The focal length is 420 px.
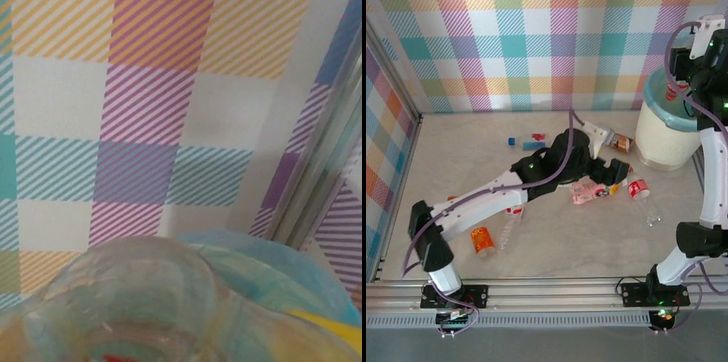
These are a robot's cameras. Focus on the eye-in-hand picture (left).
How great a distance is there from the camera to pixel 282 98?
1.490 ft

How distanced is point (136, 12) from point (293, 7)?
14.5cm

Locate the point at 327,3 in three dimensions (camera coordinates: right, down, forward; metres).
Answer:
(0.134, -0.163, 0.398)

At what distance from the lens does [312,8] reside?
15.63 inches

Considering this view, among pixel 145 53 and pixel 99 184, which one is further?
pixel 99 184

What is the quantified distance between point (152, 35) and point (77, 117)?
111 millimetres

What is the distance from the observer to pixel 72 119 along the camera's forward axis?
41.9 centimetres

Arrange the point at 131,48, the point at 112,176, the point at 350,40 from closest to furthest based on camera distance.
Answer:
the point at 131,48
the point at 350,40
the point at 112,176

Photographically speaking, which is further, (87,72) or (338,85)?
(338,85)

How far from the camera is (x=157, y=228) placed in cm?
54.3

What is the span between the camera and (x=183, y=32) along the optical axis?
387mm

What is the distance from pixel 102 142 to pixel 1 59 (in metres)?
0.130

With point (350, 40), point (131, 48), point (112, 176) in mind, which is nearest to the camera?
point (131, 48)

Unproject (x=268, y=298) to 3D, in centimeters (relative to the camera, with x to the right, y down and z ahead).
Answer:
(8.3, 11.3, 41.5)

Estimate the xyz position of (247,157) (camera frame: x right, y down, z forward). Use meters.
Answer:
(0.076, -0.027, 0.497)

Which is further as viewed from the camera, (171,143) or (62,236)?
(62,236)

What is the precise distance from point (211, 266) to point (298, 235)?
17.8 centimetres

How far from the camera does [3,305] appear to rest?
1.910 ft

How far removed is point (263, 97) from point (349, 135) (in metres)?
0.101

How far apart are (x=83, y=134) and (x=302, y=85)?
9.18 inches

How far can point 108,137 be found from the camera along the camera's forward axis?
0.442 m

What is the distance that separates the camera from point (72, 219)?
50.7 centimetres

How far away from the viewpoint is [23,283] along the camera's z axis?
1.838 ft
